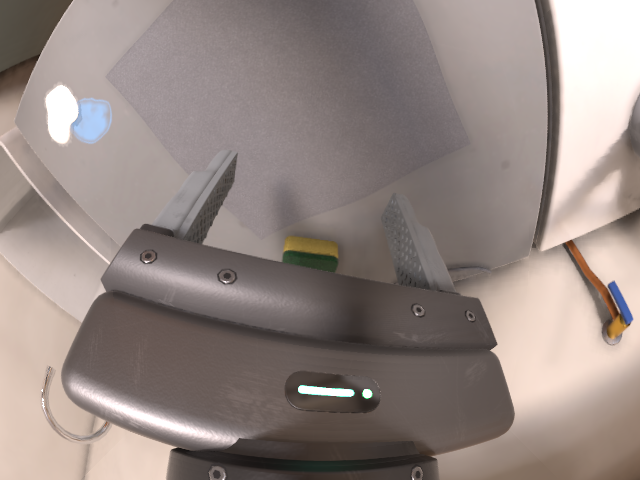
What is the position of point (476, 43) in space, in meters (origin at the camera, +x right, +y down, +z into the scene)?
(0.130, -0.163, 0.152)

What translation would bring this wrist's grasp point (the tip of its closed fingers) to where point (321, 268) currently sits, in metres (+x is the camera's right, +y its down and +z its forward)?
(0.005, 0.064, 0.161)

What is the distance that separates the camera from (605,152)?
19.2cm

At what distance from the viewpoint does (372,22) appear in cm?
15.2

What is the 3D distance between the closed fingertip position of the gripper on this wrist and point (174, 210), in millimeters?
82

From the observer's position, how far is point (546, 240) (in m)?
0.312

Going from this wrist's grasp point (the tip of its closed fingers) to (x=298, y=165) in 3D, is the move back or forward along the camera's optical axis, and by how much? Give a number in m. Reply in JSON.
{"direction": "forward", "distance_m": 0.099}

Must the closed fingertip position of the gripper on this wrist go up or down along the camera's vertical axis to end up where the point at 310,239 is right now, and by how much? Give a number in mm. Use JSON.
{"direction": "down", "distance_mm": 30}

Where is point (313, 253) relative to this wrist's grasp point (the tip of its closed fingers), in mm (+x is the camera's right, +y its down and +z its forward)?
(-4, 46, 153)

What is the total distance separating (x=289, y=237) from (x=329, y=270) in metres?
0.061

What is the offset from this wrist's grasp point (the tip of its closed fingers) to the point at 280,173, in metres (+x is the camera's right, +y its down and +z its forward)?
(-0.036, -0.035, 0.106)

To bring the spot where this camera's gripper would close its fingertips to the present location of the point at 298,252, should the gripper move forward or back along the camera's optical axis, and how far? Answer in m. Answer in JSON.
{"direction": "forward", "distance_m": 0.150}

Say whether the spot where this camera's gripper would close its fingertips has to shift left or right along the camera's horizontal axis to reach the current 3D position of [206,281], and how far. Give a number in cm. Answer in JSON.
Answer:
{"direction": "left", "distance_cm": 2.2}

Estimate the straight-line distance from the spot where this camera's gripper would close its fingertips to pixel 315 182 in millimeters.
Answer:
116

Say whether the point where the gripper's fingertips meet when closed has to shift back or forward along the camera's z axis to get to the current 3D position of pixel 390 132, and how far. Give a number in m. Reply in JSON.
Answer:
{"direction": "forward", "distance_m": 0.071}

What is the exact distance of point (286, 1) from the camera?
141 millimetres

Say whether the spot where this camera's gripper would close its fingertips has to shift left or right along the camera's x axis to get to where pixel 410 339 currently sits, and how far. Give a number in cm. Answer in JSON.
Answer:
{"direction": "right", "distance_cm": 2.6}

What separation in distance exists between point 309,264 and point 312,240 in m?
0.030

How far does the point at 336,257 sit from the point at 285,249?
2.33 inches

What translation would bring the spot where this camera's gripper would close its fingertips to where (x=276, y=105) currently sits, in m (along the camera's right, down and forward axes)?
(-0.034, -0.084, 0.056)
